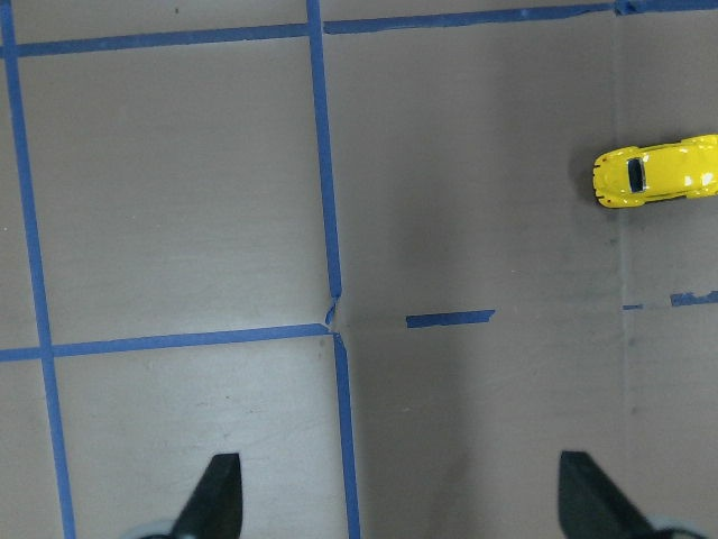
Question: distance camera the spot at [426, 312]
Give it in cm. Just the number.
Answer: 43.4

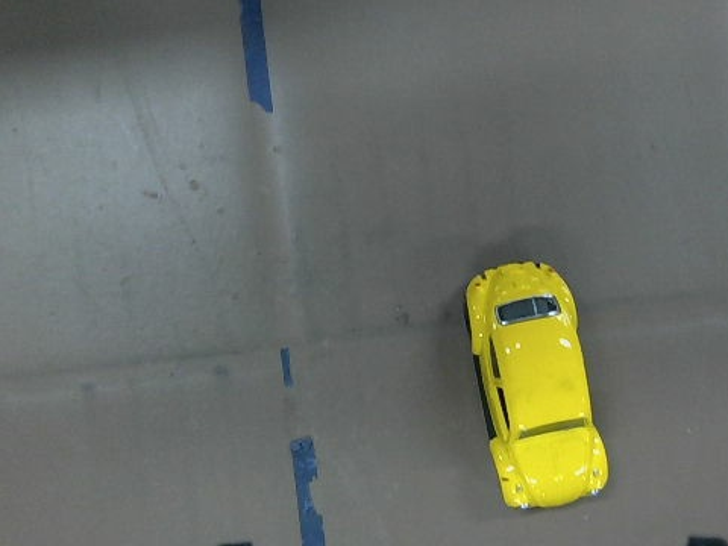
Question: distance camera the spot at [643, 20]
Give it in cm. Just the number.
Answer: 32.7

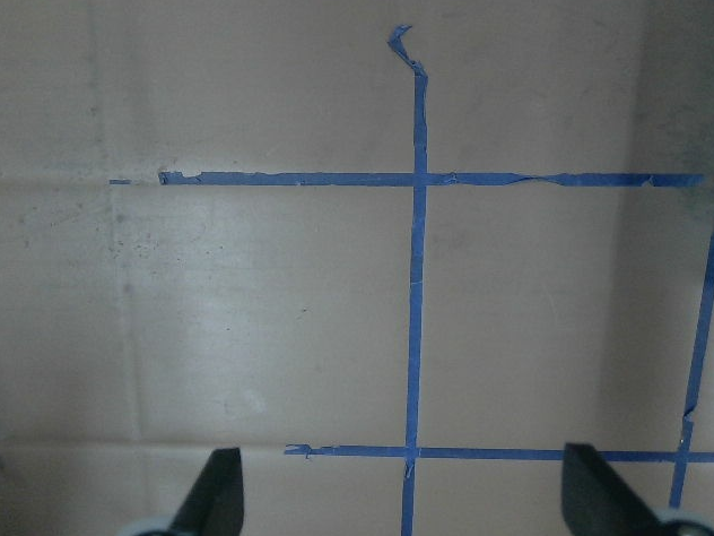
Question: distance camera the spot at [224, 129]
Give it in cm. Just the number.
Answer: 41.2

